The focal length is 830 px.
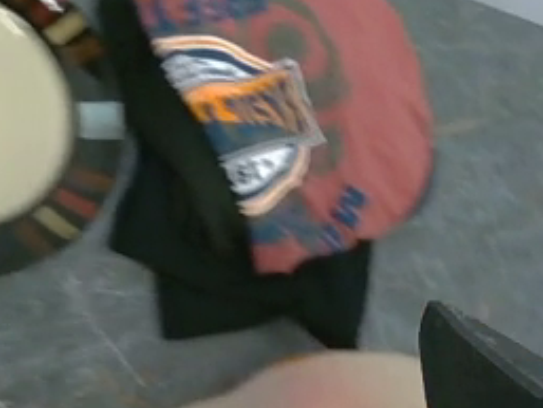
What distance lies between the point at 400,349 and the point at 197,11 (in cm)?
30.7

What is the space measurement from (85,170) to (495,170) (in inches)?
17.73

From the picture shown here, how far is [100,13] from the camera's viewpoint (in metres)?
0.57

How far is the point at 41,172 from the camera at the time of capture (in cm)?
50.3

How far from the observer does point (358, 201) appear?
61.6 centimetres

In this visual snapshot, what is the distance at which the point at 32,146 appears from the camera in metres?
0.51

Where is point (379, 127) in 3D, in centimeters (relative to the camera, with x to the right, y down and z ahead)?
(8.0, -5.7, 63.7)

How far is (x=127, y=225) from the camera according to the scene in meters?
0.53

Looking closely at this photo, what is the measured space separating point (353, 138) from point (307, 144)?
0.05m

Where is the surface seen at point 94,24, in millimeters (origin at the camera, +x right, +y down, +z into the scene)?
(-125, -126, 577)

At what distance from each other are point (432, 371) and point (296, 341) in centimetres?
46.0

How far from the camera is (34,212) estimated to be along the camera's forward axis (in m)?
0.49

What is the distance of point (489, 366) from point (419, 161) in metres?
0.56

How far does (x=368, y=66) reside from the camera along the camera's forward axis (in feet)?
2.11

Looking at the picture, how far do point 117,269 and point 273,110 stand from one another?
0.501ft

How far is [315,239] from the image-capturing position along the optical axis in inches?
23.22

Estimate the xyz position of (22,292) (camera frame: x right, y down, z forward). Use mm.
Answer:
(-150, 53, 485)

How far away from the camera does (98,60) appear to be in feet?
1.77
